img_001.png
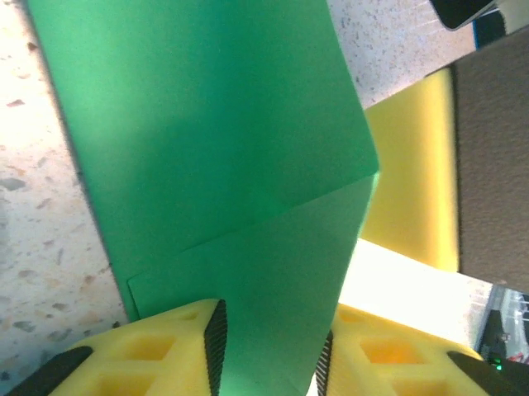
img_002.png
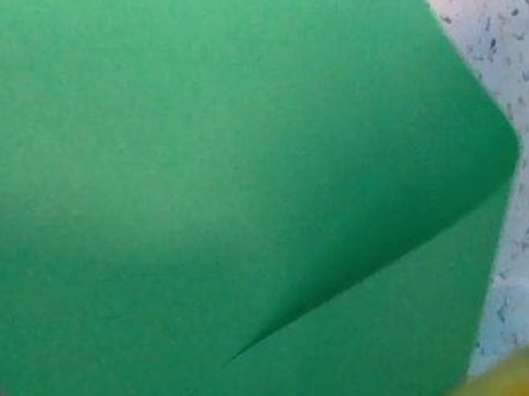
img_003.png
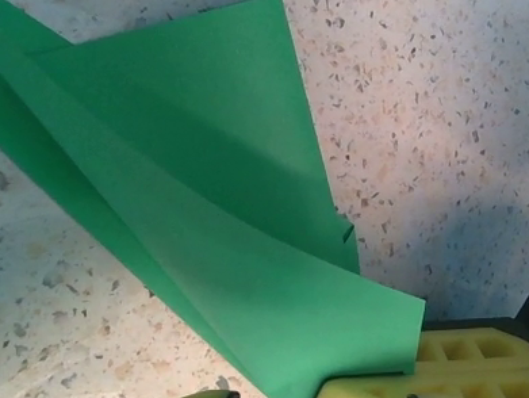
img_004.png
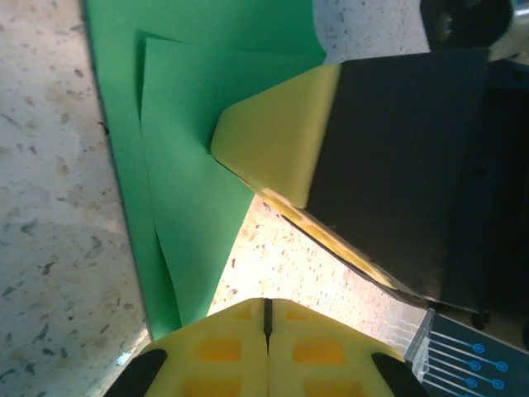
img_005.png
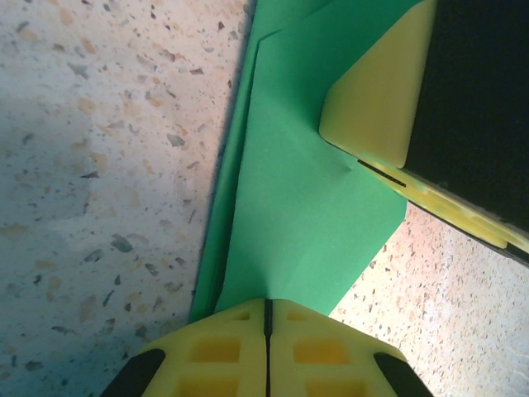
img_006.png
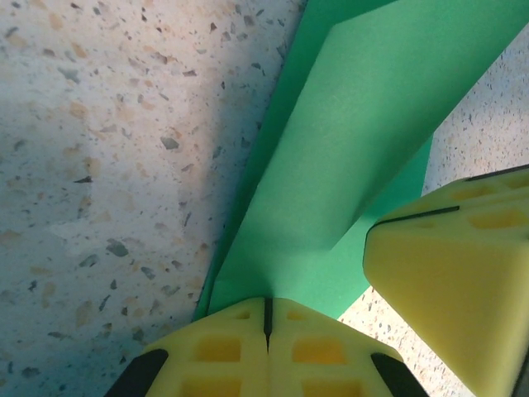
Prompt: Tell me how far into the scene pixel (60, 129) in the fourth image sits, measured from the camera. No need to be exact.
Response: 6 cm.

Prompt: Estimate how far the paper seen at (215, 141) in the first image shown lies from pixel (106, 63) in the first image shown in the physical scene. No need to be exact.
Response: The distance is about 3 cm.

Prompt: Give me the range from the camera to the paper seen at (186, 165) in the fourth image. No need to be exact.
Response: Around 9 cm.

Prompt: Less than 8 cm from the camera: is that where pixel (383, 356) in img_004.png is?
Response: Yes

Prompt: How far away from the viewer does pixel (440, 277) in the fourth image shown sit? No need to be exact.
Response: I'd say 7 cm.

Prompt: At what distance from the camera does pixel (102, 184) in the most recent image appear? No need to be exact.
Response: 7 cm or so.

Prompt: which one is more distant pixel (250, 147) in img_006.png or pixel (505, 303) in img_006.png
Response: Pixel (250, 147) in img_006.png is deeper.

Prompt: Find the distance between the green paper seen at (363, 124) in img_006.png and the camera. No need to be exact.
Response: Depth: 8 cm.

